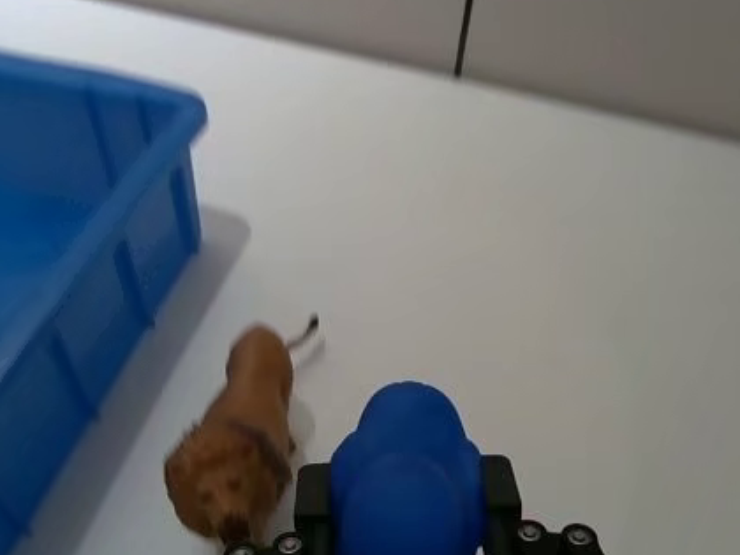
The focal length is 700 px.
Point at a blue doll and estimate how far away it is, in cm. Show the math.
Pixel: (406, 473)
Edge pixels: (334, 509), (483, 499)
Size in the image = sqrt((483 - 334)**2 + (509 - 499)**2) = 149 px
True size ~ 3.4 cm
Depth = focal length * true size / size in the image = 700 * 3.4 / 149 = 16.0 cm
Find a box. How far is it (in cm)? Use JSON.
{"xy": [2, 85], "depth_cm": 29.4}
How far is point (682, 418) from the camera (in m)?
0.283
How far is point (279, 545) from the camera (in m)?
0.148
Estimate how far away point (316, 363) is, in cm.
28.8
